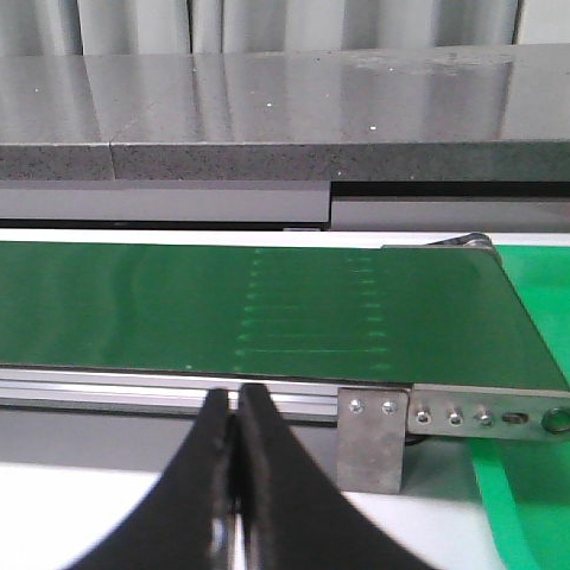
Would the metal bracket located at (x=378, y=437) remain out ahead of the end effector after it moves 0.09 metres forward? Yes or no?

yes

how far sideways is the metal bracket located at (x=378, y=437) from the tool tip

right: 2.8 inches

